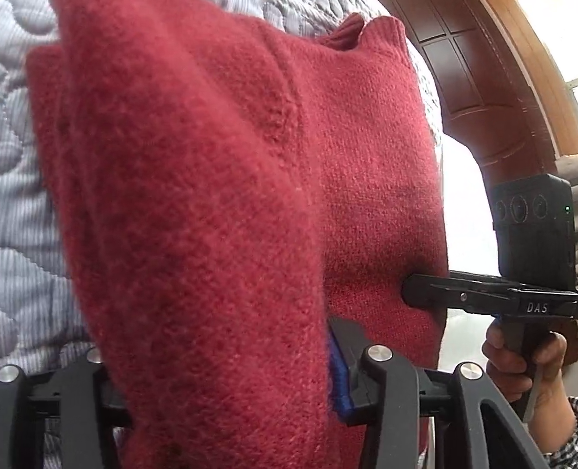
Relative to the camera, the brown wooden door at 448,62 sits at a depth of one hundred four centimetres.
The picture puts the dark red knitted sweater at 216,178 at a depth of six centimetres.
The picture puts the surface at 18,73 at a depth of eight centimetres.
The picture puts the surface at 35,324 at a depth of eight centimetres.
Measured from the camera, the surface at 380,374 is eight centimetres away.
The distance of the dark red knitted sweater at 216,178 from the brown wooden door at 448,62 is about one hundred thirty-five centimetres.
The picture puts the surface at 190,334 at a depth of six centimetres.
The estimated depth of the surface at 290,293 from the camera is seven centimetres.
